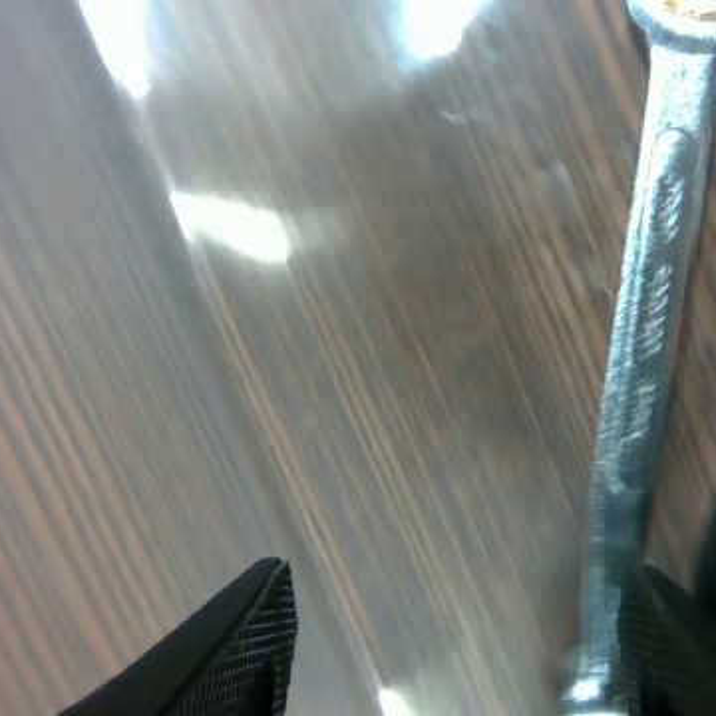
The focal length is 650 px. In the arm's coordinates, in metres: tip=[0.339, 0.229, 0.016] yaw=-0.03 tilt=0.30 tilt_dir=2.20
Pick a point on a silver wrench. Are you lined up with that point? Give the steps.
Silver wrench: at (693, 28)
Going straight down, the gripper lands at: (483, 513)
Offset right in the picture ≈ 0.032 m
Offset up in the picture ≈ 0.083 m
Picture right, in the arm's axes = (cos(yaw), sin(yaw)) = (cos(-0.03), sin(-0.03)) = (1.000, -0.030)
Picture up, in the arm's axes = (-sin(yaw), cos(yaw)) = (0.030, 1.000)
Move = offset right × picture right + offset up × picture up = 0.032 × (1.000, -0.030) + 0.083 × (0.030, 1.000) = (0.034, 0.082) m
Goal = tip + move = (0.339, 0.229) + (0.034, 0.082) = (0.373, 0.311) m
Length of the move = √(0.034² + 0.082²) = 0.089 m
Lined up (within 0.02 m)? 0.089 ≥ 0.02, so no
